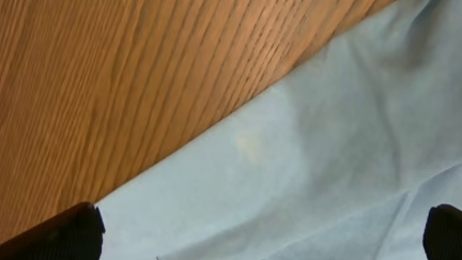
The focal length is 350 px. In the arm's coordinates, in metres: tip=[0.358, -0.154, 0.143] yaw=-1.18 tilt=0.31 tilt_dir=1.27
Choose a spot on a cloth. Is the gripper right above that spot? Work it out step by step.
Cloth: pixel (286, 203)
Spot straight below the gripper: (318, 97)
Gap right in the picture ≈ -0.020 m
Gap up in the picture ≈ -0.083 m
Picture right, in the arm's axes = (cos(yaw), sin(yaw)) = (cos(-1.18), sin(-1.18)) = (0.381, -0.925)
Picture up, in the arm's axes = (-sin(yaw), cos(yaw)) = (0.925, 0.381)
Move = gap right * picture right + gap up * picture up = -0.020 * (0.381, -0.925) + (-0.083) * (0.925, 0.381) = (-0.084, -0.013) m
Goal = tip + move = (0.358, -0.154) + (-0.084, -0.013) = (0.274, -0.167) m
Distance to move = sqrt((-0.084)^2 + (-0.013)^2) = 0.085 m
Lined up (within 0.02 m)? 0.085 >= 0.02, so no
